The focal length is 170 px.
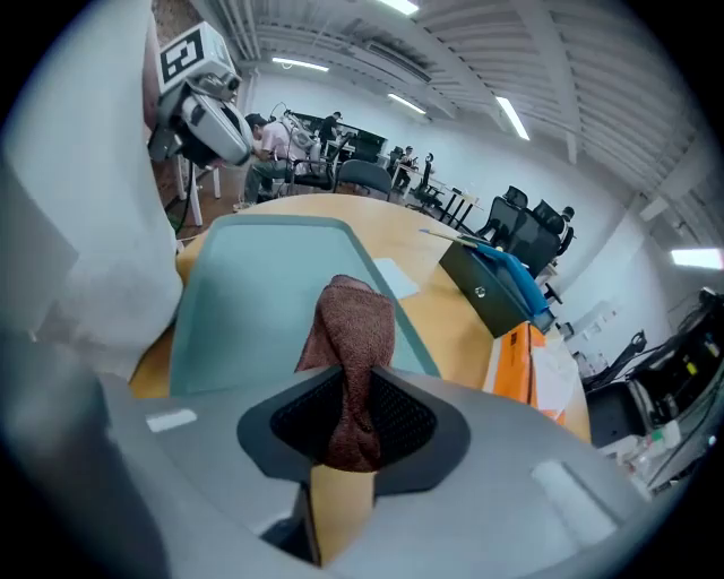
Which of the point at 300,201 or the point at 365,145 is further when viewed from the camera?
the point at 365,145

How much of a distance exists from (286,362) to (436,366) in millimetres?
153

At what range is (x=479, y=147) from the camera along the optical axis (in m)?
2.690

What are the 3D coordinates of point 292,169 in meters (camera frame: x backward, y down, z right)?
(-1.398, -1.118, -0.641)

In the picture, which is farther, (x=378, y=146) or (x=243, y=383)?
(x=378, y=146)

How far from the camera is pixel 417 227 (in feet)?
1.586

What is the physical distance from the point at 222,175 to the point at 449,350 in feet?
11.984

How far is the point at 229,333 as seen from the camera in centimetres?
13.7

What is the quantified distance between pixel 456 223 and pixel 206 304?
14.904 ft

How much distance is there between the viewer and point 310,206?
0.375m

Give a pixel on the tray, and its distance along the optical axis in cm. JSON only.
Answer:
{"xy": [255, 288], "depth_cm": 18.0}

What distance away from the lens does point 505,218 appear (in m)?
1.528

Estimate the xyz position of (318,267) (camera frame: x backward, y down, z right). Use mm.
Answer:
(-237, -25, -57)

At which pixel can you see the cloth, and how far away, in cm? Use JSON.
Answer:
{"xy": [353, 340], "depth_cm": 12.2}

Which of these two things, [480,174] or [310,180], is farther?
[480,174]

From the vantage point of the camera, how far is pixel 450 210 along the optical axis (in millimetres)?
3555

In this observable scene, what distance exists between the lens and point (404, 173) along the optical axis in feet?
12.497

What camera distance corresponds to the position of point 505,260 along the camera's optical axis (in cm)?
26.4

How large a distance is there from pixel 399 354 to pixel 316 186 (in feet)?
6.289
